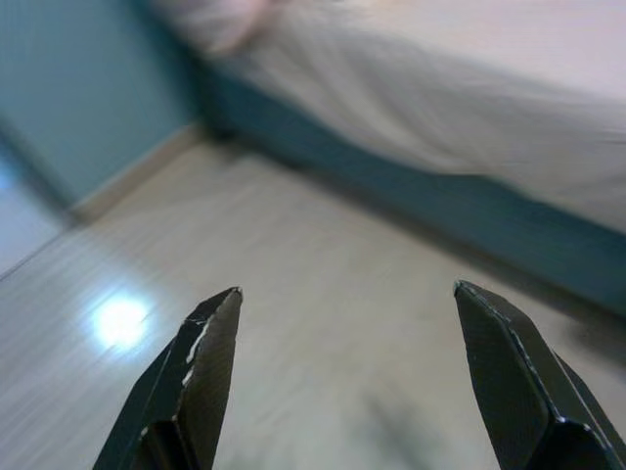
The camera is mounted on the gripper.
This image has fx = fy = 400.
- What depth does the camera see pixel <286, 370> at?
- 811 mm
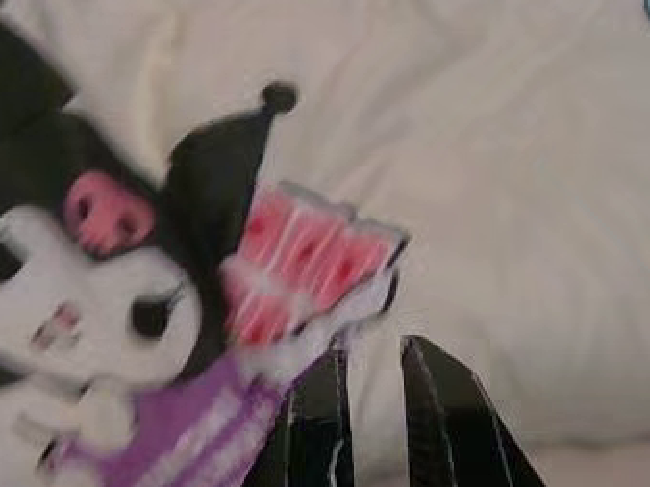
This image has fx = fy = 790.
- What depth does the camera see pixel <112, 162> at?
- 348 mm
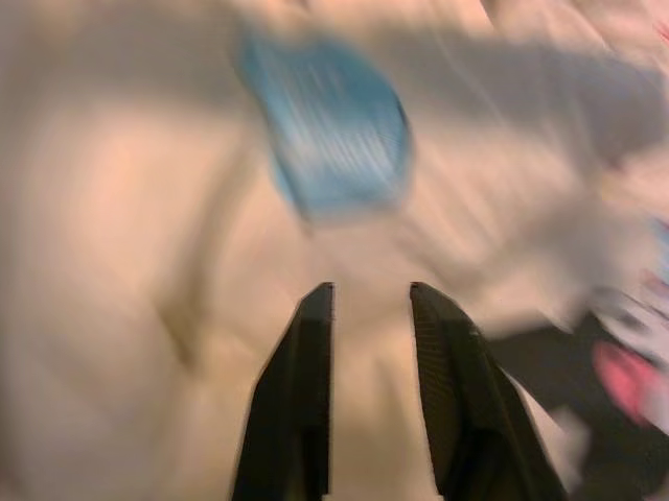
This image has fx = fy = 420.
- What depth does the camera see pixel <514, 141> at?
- 181 mm
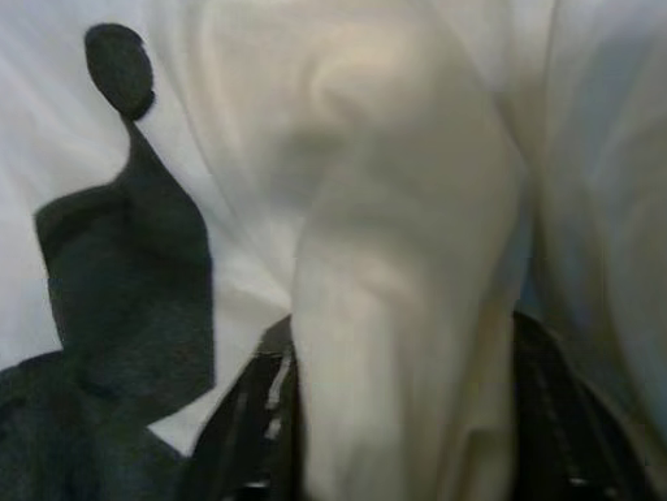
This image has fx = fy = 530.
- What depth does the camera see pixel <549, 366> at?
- 74 mm
